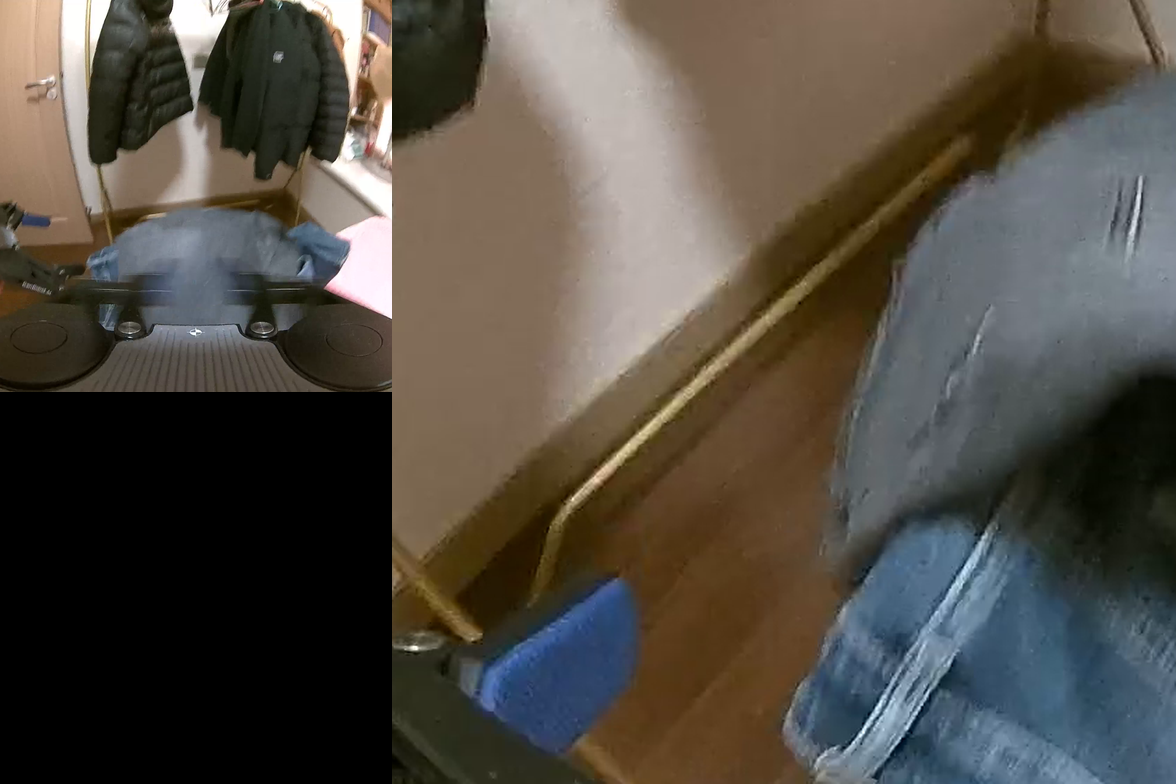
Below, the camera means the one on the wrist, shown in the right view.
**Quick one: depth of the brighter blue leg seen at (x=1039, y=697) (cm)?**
27.6 centimeters

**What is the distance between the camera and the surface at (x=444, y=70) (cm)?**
51.8 centimeters

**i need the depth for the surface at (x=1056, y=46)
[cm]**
172.9 centimeters

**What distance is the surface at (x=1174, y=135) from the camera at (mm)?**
347 millimeters

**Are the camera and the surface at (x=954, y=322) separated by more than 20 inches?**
nope

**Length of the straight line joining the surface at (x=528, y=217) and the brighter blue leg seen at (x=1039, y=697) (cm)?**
104.9 centimeters

